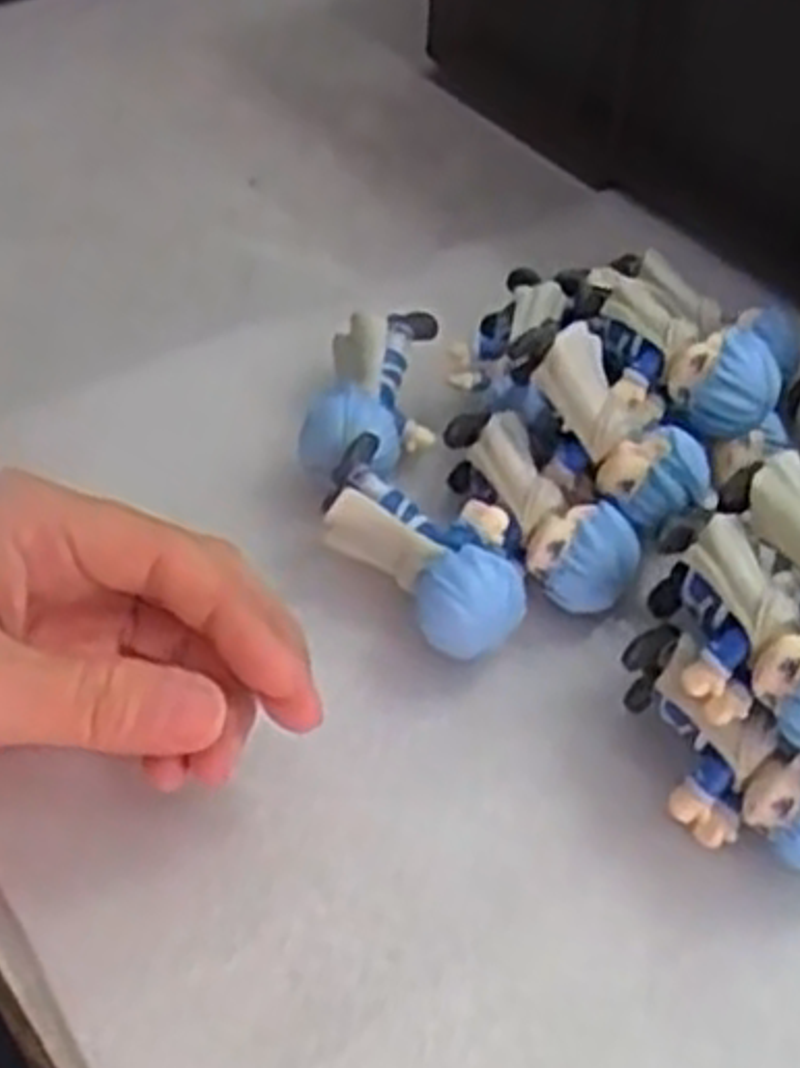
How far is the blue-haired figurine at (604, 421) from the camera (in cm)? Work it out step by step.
Endpoints: (540, 356), (693, 513)
Physical size ≈ 5.8 cm
Size in the image = sqrt((693 - 540)^2 + (513 - 356)^2) = 219 px
Focal length ≈ 1450 px
Distance from the camera = focal length * physical size / size in the image = 1450 * 5.8 / 219 = 38.4 cm
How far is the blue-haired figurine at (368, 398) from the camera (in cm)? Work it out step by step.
Endpoints: (385, 316), (384, 479)
Physical size ≈ 4.7 cm
Size in the image = sqrt((385 - 384)^2 + (479 - 316)^2) = 163 px
Distance from the camera = focal length * physical size / size in the image = 1450 * 4.7 / 163 = 41.8 cm
